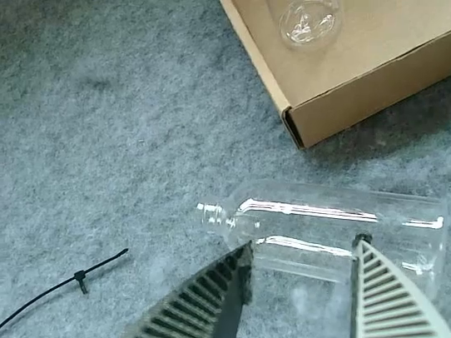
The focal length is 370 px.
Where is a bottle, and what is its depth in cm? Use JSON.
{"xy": [301, 226], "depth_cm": 19.3}
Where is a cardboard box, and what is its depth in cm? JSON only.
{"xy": [401, 37], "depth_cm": 20.6}
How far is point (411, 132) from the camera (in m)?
0.191
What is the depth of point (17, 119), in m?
0.287
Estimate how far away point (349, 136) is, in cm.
20.0
